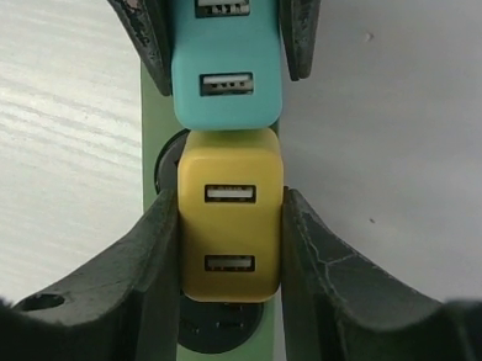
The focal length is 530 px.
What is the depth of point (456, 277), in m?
0.208
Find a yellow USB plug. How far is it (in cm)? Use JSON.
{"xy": [229, 168], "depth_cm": 12.7}
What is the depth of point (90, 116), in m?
0.209
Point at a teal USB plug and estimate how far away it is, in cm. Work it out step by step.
Location: (226, 64)
Edges: (174, 45), (280, 41)
Size in pixels = sqrt((280 - 174)**2 + (45 - 41)**2) = 106 px
Real size ~ 2.4 cm
Depth = focal length * real size / size in pixels = 530 * 2.4 / 106 = 12.0 cm
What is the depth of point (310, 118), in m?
0.202
